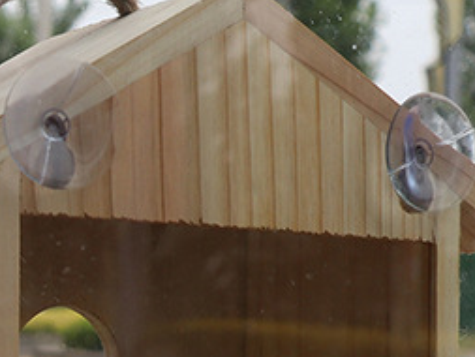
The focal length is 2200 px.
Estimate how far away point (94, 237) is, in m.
0.74
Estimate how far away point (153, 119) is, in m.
0.62
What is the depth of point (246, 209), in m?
0.63
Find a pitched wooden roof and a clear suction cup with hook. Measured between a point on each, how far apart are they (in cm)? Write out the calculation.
Pitched wooden roof: pixel (119, 59), depth: about 61.3 cm
Clear suction cup with hook: pixel (59, 123), depth: about 60.1 cm
Gap across the image: about 2.5 cm
Depth gap = 61.3 - 60.1 = 1.2 cm
Straight-line distance = sqrt(gap across the image^2 + depth gap^2) = sqrt(2.5^2 + 1.2^2) = 2.8 cm
